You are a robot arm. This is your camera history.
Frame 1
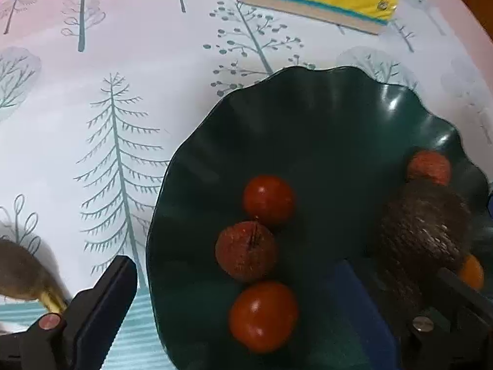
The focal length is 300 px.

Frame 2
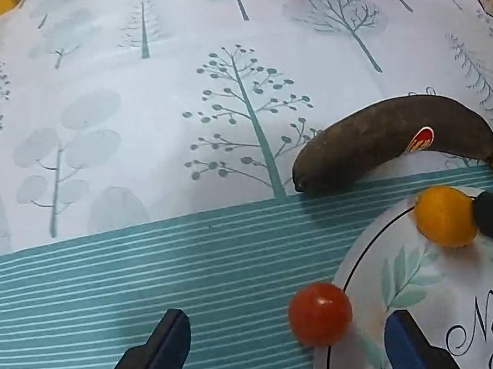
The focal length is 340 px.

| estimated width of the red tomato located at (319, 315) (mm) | 26 |
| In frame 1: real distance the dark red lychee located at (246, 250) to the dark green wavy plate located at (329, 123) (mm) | 102 |
